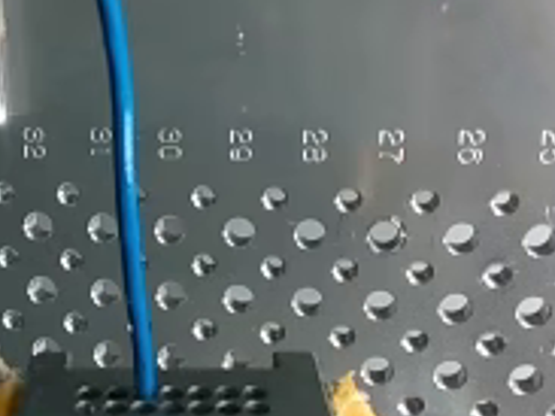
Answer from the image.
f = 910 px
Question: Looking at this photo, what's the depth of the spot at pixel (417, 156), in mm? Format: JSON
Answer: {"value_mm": 252}

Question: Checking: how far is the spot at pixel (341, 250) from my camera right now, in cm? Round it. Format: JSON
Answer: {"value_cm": 26}

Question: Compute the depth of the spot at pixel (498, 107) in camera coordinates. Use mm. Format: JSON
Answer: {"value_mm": 248}

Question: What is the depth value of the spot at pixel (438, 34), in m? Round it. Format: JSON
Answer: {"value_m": 0.24}

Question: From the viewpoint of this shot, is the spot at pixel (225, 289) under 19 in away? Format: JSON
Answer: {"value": true}

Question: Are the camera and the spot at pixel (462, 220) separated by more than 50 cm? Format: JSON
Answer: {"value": false}

